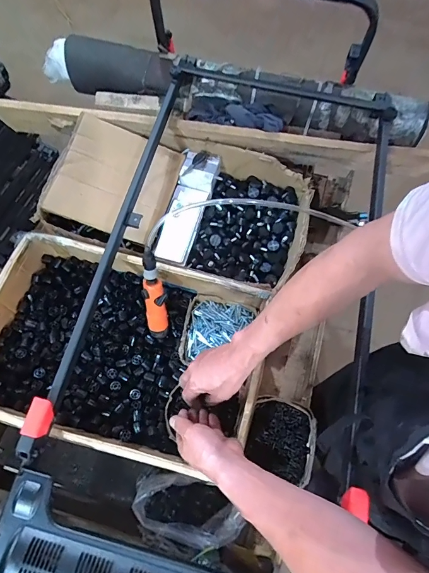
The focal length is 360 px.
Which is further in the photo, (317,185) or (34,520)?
(317,185)

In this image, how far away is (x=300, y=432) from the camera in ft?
2.372

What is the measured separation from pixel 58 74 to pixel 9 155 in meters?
0.782

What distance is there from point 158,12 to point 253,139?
367 mm

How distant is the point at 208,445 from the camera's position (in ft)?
1.703

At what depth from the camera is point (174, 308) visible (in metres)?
0.766

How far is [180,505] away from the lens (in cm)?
69.3

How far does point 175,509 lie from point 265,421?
0.825 feet

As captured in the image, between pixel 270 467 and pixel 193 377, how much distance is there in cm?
27.4

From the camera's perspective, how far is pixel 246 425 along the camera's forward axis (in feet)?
1.985

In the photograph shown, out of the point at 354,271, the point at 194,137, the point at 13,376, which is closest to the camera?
the point at 354,271

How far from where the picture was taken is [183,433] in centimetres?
55.9

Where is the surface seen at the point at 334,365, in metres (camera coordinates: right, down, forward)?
(0.466, 0.310, 1.417)

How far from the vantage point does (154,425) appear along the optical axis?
684 mm

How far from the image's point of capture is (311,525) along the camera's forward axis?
1.319 feet

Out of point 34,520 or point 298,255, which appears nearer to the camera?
point 34,520

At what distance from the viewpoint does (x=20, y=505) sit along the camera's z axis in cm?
50.4

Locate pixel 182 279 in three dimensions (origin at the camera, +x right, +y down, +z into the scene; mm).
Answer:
(-66, -13, 737)

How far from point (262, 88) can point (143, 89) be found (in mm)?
304

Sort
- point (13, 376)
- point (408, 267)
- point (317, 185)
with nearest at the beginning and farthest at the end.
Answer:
point (408, 267), point (13, 376), point (317, 185)

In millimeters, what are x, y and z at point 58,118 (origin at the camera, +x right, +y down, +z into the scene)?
(-382, -411, 878)

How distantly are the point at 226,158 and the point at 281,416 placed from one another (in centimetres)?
61.8

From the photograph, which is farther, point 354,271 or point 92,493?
point 92,493
